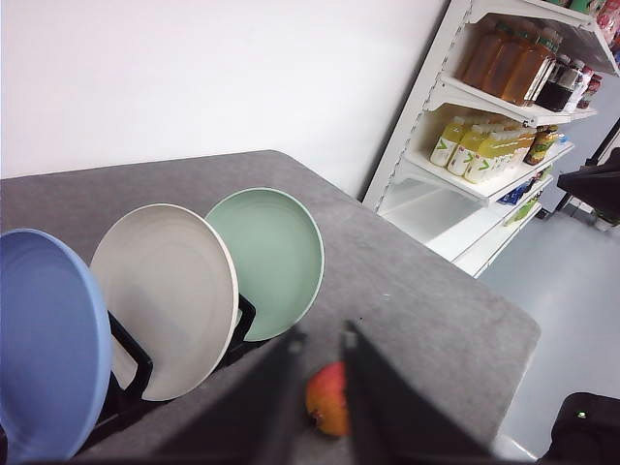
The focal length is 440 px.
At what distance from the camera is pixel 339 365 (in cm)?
52.9

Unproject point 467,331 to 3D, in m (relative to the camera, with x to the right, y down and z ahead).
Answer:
(0.263, 0.182, 0.800)

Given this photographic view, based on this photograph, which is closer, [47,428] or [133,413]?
[47,428]

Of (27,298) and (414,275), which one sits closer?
(27,298)

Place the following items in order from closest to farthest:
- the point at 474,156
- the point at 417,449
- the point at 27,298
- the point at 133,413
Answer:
1. the point at 417,449
2. the point at 27,298
3. the point at 133,413
4. the point at 474,156

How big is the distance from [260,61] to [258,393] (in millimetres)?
1013

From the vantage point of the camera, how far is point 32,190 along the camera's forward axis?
2.310 ft

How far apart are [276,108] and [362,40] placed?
34.5cm

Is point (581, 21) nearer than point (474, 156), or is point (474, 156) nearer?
point (581, 21)

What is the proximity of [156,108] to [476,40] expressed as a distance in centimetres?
124.0

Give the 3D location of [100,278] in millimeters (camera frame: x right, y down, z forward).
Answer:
(-255, 54, 508)

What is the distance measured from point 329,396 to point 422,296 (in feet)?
1.304

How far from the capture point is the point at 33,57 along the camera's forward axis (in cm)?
63.7

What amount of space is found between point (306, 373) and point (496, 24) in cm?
144.6

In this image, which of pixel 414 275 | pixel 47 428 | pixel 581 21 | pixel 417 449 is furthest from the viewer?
pixel 581 21

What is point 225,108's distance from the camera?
100.1 centimetres

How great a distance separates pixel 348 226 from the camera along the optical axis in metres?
0.985

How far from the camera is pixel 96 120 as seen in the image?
77.6 cm

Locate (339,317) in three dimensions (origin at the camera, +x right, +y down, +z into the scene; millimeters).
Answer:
(28, 139, 712)

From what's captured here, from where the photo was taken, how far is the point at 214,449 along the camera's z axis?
70mm

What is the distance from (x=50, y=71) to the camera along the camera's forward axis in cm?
66.7

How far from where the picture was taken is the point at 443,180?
1661 mm

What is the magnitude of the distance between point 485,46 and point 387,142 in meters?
0.482
